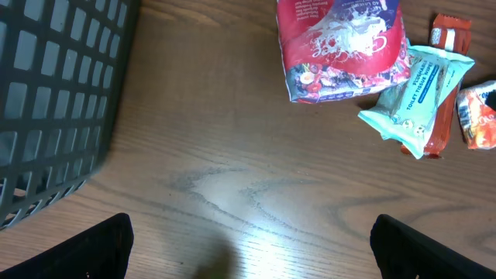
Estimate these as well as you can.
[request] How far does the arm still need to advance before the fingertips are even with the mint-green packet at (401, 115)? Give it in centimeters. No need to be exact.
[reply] 19 centimeters.
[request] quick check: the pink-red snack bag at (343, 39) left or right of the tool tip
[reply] Right.
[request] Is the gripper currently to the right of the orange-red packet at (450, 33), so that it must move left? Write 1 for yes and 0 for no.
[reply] 0
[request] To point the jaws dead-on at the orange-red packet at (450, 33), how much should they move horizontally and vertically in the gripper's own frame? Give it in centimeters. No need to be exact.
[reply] Right: 24 centimeters / up: 5 centimeters.
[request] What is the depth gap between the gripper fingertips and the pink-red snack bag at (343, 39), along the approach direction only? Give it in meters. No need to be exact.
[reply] 0.21 meters.
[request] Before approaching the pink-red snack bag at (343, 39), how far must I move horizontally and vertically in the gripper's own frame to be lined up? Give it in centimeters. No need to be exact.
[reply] Right: 10 centimeters / up: 5 centimeters.
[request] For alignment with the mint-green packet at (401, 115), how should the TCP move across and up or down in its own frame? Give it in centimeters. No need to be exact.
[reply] Right: 17 centimeters / down: 3 centimeters.
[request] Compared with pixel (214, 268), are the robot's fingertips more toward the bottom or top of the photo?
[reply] Top.
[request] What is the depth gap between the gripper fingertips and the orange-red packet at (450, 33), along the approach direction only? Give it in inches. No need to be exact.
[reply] 10 inches.
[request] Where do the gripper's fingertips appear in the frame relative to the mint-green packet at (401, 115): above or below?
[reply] Below.
